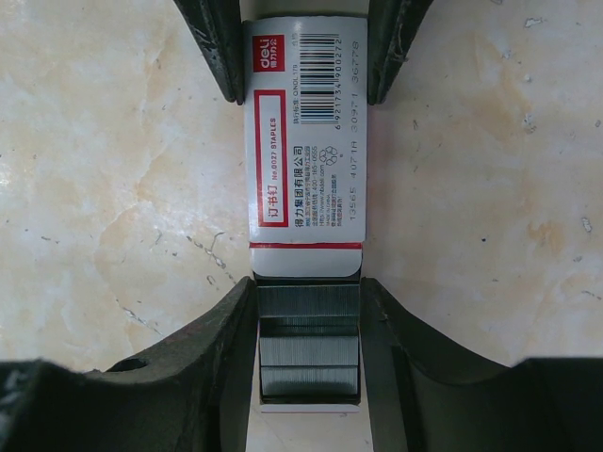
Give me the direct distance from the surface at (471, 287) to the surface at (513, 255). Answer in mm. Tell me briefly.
Around 19 millimeters.
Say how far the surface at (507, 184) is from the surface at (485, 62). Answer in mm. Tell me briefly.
About 41 millimeters, straight-line.
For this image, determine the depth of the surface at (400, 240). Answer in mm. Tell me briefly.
145 millimeters from the camera.
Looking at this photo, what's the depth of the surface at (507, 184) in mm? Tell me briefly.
That's 137 millimeters.
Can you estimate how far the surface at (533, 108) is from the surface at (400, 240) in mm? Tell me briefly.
Roughly 62 millimeters in a straight line.
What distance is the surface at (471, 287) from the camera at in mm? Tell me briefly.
Approximately 148 millimeters.
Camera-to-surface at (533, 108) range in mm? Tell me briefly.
Around 130 millimeters.
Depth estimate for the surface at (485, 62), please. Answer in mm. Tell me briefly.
Close to 127 millimeters.
